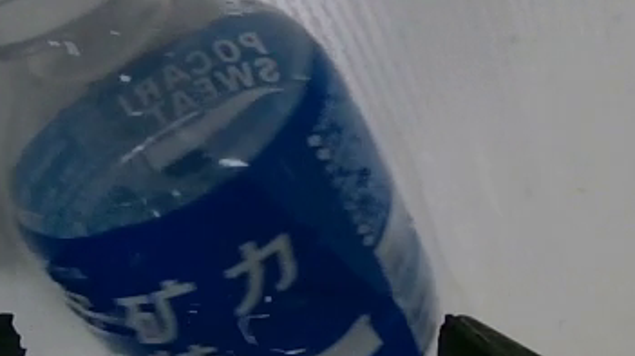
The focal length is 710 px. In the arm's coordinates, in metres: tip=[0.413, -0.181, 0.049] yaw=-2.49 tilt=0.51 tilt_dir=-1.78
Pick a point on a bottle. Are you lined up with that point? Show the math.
Bottle: at (208, 206)
Spot straight below the gripper: (225, 325)
Error right in the picture ≈ -0.010 m
Error up in the picture ≈ 0.041 m
Picture right, in the arm's axes = (cos(yaw), sin(yaw)) = (cos(-2.49), sin(-2.49)) = (-0.795, -0.606)
Picture up, in the arm's axes = (-sin(yaw), cos(yaw)) = (0.606, -0.795)
Move = error right × picture right + error up × picture up = -0.010 × (-0.795, -0.606) + 0.041 × (0.606, -0.795) = (0.033, -0.027) m
Goal = tip + move = (0.413, -0.181) + (0.033, -0.027) = (0.446, -0.208) m
Length of the move = √(0.033² + (-0.027)²) = 0.043 m
Lined up (within 0.02 m)? 0.043 ≥ 0.02, so no
